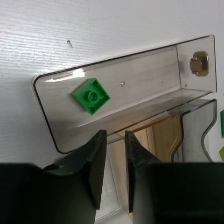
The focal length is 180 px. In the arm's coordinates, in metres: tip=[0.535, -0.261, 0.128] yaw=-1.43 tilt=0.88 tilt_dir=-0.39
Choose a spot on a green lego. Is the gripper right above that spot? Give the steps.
Green lego: at (91, 95)
Spot straight below the gripper: (77, 116)
Error right in the image ≈ 0.013 m
Error up in the image ≈ 0.027 m
Image right, in the arm's axes = (cos(yaw), sin(yaw)) = (cos(-1.43), sin(-1.43)) = (0.140, -0.990)
Image up, in the arm's axes = (-sin(yaw), cos(yaw)) = (0.990, 0.140)
Move = error right · image right + error up · image up = 0.013 · (0.140, -0.990) + 0.027 · (0.990, 0.140) = (0.029, -0.009) m
Goal = tip + move = (0.535, -0.261) + (0.029, -0.009) = (0.564, -0.270) m
Length of the move = √(0.029² + (-0.009)²) = 0.030 m
Lined up (within 0.02 m)? 0.030 ≥ 0.02, so no
